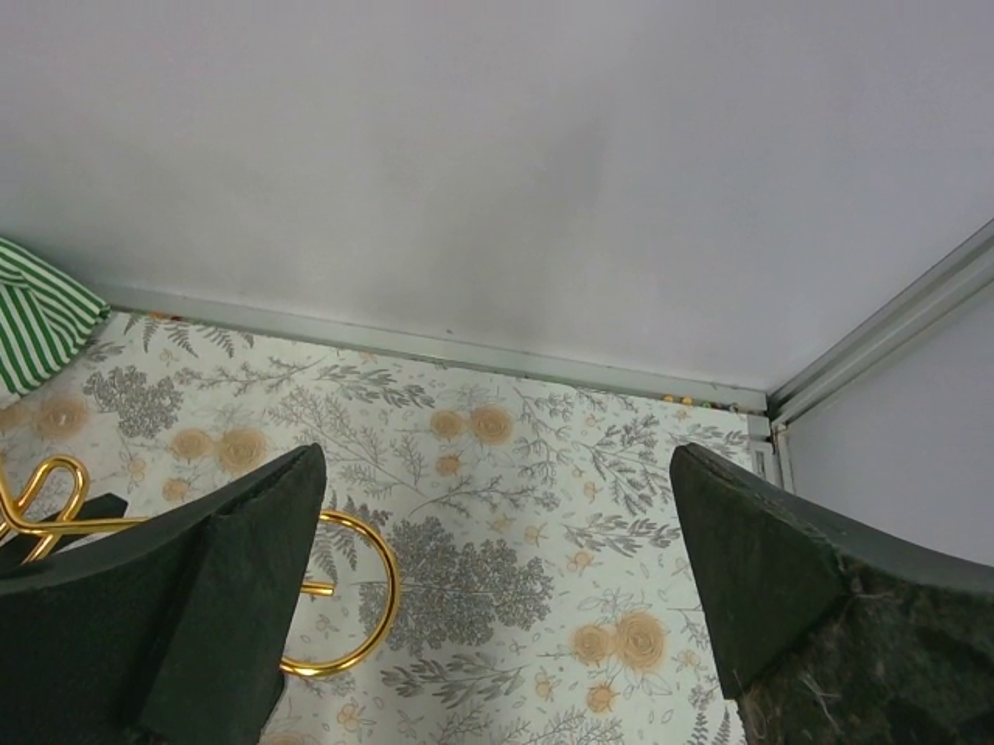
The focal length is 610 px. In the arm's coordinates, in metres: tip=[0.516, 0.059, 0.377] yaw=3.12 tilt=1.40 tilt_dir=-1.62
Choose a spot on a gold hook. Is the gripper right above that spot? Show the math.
Gold hook: pixel (50, 531)
Where the gripper would land: (422, 640)
Error right in the image ≈ -0.139 m
Error up in the image ≈ -0.003 m
Image right, in the arm's axes = (cos(yaw), sin(yaw)) = (cos(3.12), sin(3.12)) = (-1.000, 0.022)
Image up, in the arm's axes = (-sin(yaw), cos(yaw)) = (-0.022, -1.000)
Move = error right · image right + error up · image up = -0.139 · (-1.000, 0.022) + (-0.003) · (-0.022, -1.000) = (0.139, 0.000) m
Goal = tip + move = (0.516, 0.059) + (0.139, 0.000) = (0.655, 0.059) m
Distance to move = √(0.139² + 0.000²) = 0.139 m
Lined up (within 0.02 m)? 0.139 ≥ 0.02, so no
